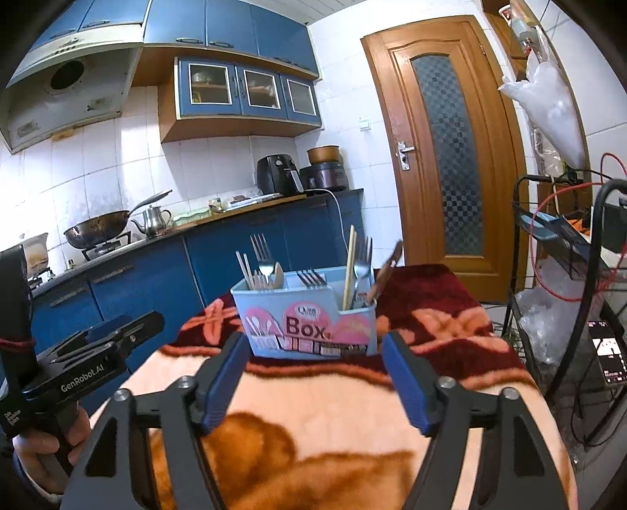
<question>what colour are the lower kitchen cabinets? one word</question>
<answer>Blue</answer>
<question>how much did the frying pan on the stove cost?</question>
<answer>I can't tell the pan's price from a photo.</answer>
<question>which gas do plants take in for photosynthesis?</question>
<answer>Carbon dioxide</answer>
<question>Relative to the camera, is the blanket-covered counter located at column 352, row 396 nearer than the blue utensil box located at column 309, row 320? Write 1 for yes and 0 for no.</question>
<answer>1</answer>
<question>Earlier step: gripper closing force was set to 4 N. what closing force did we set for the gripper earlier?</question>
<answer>The gripper closing force was set to 4 N.</answer>
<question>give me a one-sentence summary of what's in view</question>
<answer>A gripper faces a utensil holder full of cutlery on a blanket-covered surface in a tiled kitchen, with a stove, cabinets, a wooden door and a wire rack around it.</answer>
